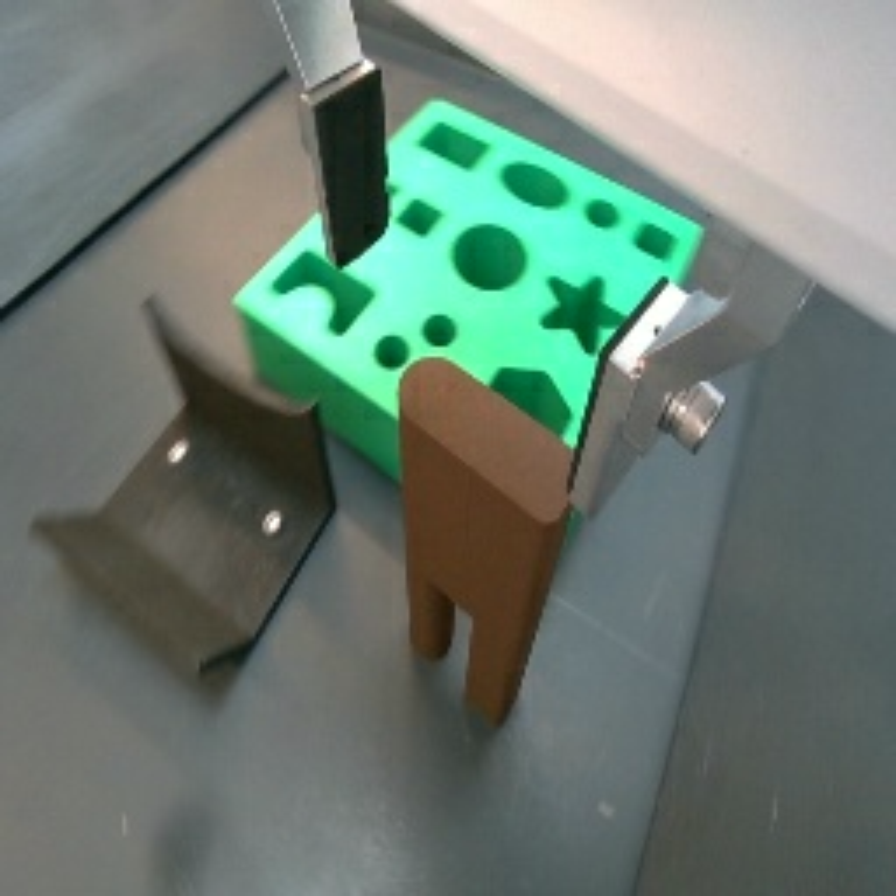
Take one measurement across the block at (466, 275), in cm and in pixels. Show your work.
Actual size ≈ 23.3 cm
Edges: (354, 446), (549, 151)
Size in the image = √((549 − 354)² + (446 − 151)²) = 354 px
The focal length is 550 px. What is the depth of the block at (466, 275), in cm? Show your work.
Distance from the camera = focal length × actual size / size in the image = 550 × 23.3 / 354 = 36.2 cm
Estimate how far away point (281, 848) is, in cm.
25.2
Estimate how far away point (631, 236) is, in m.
0.380
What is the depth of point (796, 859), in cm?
20.5
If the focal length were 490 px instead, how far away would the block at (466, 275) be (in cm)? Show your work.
Distance from the camera = focal length × actual size / size in the image = 490 × 23.3 / 354 = 32.3 cm
